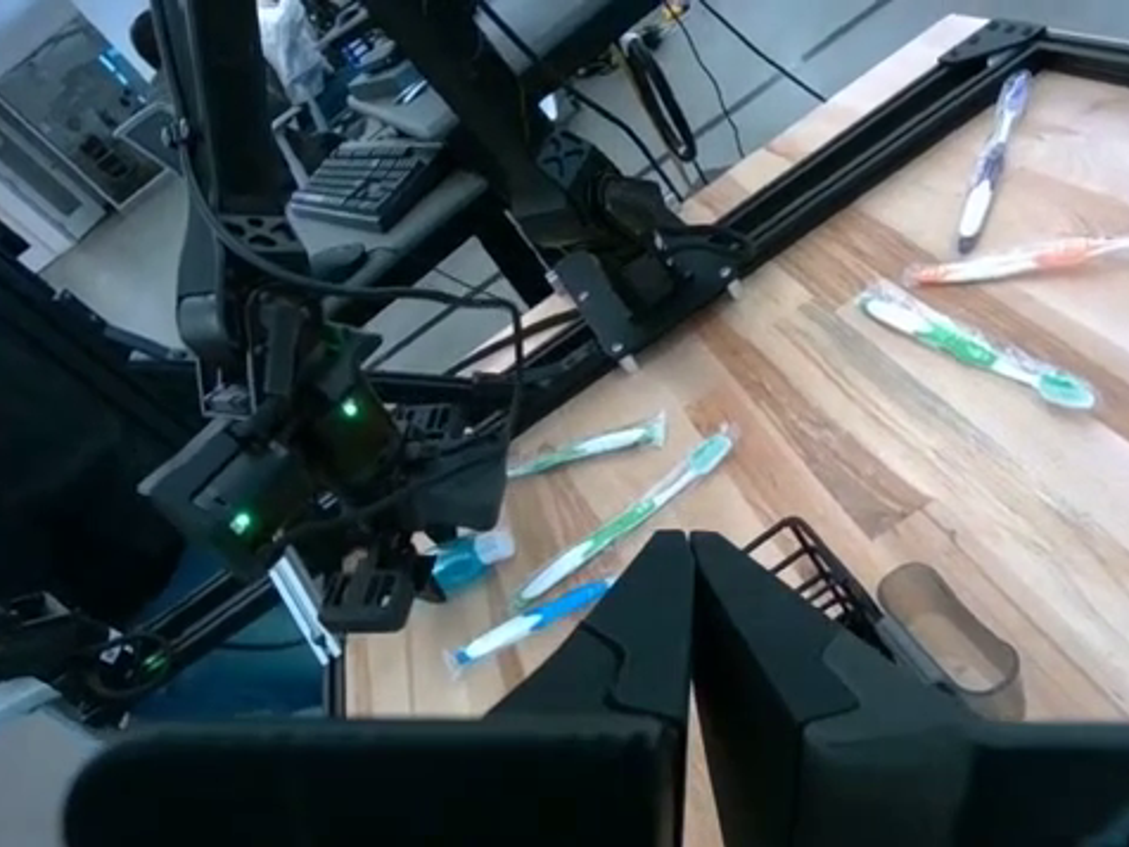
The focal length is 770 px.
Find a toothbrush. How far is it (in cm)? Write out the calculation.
Location: (712, 451)
Edge pixels: (516, 608), (731, 437)
Size in pixels = √((731 - 516)² + (608 - 437)²) = 275 px
Actual size ≈ 18.7 cm
Depth = focal length × actual size / size in pixels = 770 × 18.7 / 275 = 52.4 cm
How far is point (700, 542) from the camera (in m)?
0.100
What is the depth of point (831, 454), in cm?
47.9
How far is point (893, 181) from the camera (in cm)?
63.0
